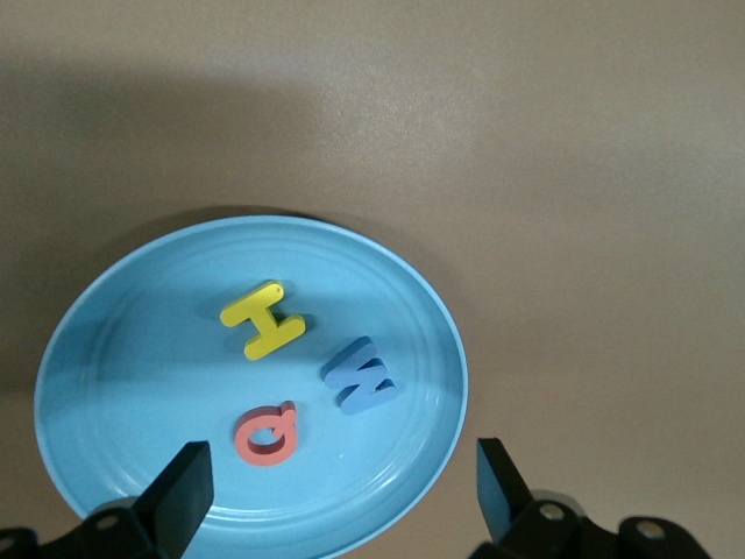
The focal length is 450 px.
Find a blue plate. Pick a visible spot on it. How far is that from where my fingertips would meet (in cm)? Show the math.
Where the fingertips would meet: pixel (345, 445), depth ~ 16.4 cm
Blue plate: pixel (143, 375), depth ~ 21.6 cm
Ahead = object depth - fingertip depth = 21.6 - 16.4 = 5.2 cm
Right of the fingertips ~ -10.1 cm
Down from the fingertips ~ -1.4 cm
Straight-line distance = sqrt(ahead**2 + right**2 + down**2) = sqrt(5.2**2 + (-10.1)**2 + (-1.4)**2) = 11.4 cm
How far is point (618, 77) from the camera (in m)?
0.22
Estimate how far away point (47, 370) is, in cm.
18.2
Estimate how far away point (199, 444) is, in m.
0.14
